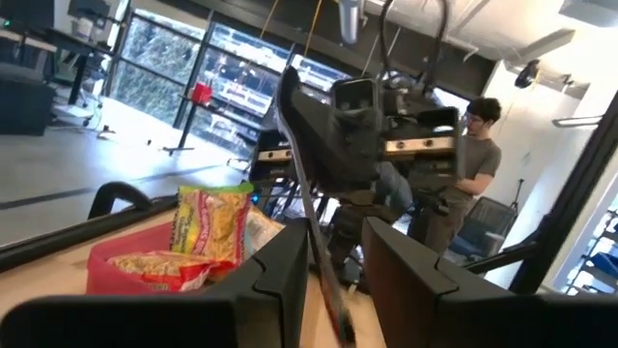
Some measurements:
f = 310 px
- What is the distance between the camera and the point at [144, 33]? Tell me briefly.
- Close to 4.47 meters.
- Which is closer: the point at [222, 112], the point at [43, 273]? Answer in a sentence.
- The point at [43, 273] is closest.
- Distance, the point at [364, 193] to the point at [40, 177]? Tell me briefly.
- Roughly 2.86 meters.
